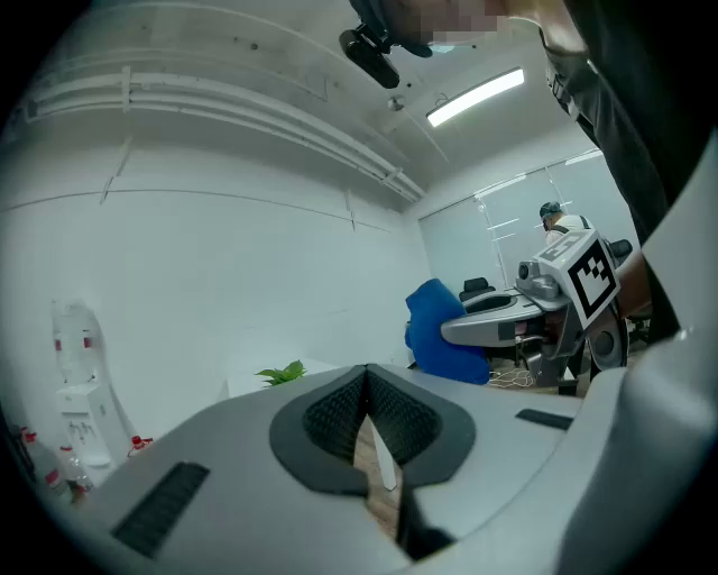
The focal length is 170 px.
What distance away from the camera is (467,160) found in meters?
2.037

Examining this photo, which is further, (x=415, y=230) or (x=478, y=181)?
(x=415, y=230)

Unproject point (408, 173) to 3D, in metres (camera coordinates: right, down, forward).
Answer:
(0.901, -2.119, 2.744)

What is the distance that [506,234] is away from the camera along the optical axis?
183.8 centimetres

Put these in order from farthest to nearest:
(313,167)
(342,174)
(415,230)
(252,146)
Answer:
(415,230)
(342,174)
(313,167)
(252,146)

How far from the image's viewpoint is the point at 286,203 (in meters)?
1.435

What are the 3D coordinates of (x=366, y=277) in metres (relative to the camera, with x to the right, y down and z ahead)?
(0.069, -0.111, 1.980)

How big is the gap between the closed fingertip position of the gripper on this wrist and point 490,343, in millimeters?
108

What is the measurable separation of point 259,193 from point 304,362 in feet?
4.791

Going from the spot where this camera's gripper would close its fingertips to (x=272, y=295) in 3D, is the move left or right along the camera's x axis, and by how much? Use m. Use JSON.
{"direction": "left", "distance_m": 0.690}

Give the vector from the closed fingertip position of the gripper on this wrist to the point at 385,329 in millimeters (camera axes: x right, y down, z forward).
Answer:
(299, 467, 1925)

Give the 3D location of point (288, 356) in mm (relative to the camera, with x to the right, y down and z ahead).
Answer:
(-558, 541, 1212)

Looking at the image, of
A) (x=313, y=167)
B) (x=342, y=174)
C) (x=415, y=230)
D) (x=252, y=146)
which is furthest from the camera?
(x=415, y=230)

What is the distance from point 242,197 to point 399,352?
243.1cm

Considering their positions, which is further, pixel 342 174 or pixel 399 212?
pixel 399 212

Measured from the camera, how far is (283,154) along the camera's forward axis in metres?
1.508

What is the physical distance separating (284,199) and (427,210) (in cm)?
225.3

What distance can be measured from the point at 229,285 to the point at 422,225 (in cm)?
280.3

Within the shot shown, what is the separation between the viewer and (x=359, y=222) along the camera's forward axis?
2091 millimetres

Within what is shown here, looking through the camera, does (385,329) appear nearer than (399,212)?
Yes

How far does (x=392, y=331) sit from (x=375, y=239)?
1245 millimetres

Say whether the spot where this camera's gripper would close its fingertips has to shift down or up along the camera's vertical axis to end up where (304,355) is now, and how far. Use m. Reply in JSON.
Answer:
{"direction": "down", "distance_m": 0.508}

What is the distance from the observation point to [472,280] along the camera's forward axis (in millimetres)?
2122

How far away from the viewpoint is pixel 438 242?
254.3cm

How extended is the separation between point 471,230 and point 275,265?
2.576 meters

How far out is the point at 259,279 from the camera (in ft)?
3.866

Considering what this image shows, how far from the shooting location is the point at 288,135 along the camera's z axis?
1.168 metres
